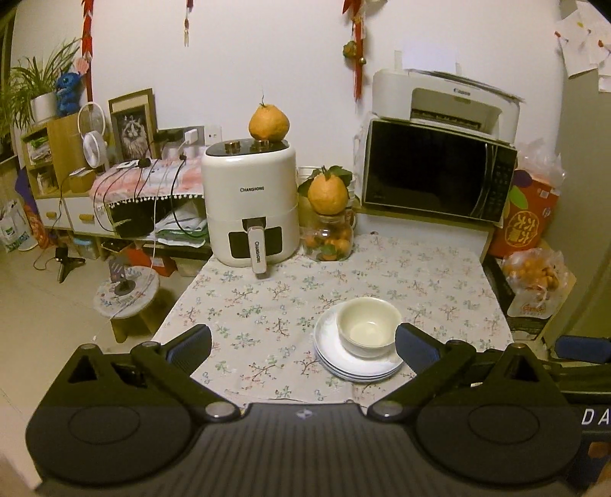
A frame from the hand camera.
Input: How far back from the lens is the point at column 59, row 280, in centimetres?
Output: 104.9 cm
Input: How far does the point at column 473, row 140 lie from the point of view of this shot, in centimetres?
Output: 60.5 cm
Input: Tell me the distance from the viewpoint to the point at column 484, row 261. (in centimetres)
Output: 101.2 cm
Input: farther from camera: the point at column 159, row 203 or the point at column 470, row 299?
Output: The point at column 159, row 203
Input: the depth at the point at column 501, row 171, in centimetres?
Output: 62.9 cm
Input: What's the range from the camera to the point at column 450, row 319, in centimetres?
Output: 57.1 cm
